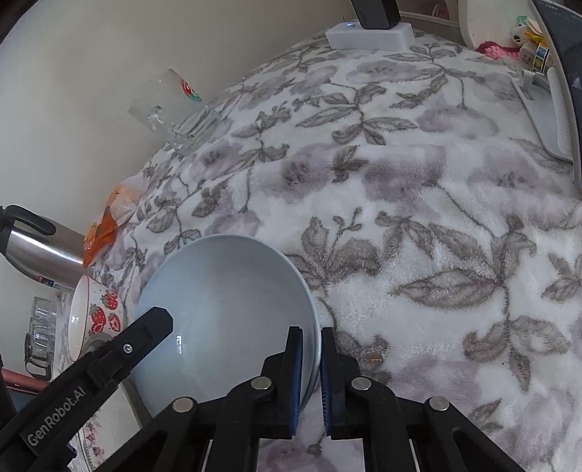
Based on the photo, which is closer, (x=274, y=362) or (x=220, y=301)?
(x=274, y=362)

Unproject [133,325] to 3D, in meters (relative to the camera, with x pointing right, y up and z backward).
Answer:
(-0.087, -0.046, -0.112)

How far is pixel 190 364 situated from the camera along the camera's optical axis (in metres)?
0.140

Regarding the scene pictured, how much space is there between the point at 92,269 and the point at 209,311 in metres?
0.422

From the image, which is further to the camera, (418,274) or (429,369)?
(418,274)

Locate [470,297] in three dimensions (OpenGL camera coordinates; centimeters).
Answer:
(9.6, -3.1, -10.9)

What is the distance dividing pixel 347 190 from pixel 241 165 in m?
0.124

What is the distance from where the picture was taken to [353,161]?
0.588ft

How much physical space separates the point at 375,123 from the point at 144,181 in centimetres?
37.5

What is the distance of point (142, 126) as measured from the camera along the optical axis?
40.5 cm

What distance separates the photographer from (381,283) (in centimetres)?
13.7

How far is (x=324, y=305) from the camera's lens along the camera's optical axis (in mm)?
149

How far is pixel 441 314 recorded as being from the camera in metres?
0.113

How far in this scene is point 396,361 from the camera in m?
0.115

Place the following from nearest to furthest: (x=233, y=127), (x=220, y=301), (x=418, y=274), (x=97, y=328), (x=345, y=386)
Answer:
(x=345, y=386), (x=418, y=274), (x=220, y=301), (x=97, y=328), (x=233, y=127)

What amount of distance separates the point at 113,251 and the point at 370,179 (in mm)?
387

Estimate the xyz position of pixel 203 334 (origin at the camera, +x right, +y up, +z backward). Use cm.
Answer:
(-5.8, -6.2, -14.9)

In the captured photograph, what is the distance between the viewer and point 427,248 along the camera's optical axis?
131 mm

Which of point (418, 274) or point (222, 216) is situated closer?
point (418, 274)

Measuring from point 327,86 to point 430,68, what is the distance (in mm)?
116

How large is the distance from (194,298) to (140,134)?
43.3 cm

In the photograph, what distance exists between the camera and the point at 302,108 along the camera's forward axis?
247mm

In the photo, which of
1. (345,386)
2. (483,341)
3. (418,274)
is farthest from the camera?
(418,274)
